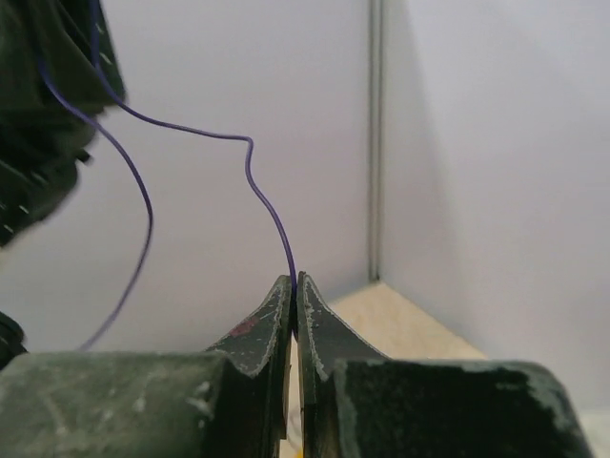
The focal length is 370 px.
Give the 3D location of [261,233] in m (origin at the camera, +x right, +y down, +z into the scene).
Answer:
(-0.102, 0.003, 0.883)

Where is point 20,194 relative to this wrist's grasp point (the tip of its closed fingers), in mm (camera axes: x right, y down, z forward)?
(-203, -48, 119)

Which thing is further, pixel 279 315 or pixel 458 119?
pixel 458 119

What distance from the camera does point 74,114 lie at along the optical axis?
194 millimetres

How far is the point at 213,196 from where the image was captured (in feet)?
2.584

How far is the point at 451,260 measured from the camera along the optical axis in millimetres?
853

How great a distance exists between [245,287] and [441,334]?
48.7 cm

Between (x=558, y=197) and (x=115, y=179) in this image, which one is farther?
(x=115, y=179)

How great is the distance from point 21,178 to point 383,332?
2.649 feet

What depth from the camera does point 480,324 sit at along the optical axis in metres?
0.831

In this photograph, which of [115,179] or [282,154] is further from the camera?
[282,154]

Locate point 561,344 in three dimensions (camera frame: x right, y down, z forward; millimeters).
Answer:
(470, 206, 675)

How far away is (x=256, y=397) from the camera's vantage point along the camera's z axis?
4.6 centimetres

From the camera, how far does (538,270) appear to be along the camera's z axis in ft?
2.217

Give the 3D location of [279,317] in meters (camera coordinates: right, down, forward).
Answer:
(-0.007, 0.023, 0.100)

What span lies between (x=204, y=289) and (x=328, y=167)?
1.349 ft

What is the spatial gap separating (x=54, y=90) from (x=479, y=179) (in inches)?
28.40

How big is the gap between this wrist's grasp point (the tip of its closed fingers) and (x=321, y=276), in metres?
0.893

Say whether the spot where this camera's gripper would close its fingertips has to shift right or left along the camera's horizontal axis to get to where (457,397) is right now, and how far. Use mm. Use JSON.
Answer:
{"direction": "right", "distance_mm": 17}

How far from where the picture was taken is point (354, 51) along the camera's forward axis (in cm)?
82.0

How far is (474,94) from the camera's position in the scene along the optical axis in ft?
2.244

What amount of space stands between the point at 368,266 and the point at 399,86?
1.688 ft

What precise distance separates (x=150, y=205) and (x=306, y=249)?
40.3 centimetres

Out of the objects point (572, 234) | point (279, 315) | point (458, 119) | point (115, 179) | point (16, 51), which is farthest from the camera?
point (458, 119)

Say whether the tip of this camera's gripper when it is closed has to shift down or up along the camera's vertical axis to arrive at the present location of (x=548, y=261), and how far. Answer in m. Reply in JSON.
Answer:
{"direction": "down", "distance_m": 0.032}

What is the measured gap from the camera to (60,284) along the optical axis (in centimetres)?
69.9

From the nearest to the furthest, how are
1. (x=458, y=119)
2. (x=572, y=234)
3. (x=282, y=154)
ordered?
1. (x=572, y=234)
2. (x=458, y=119)
3. (x=282, y=154)
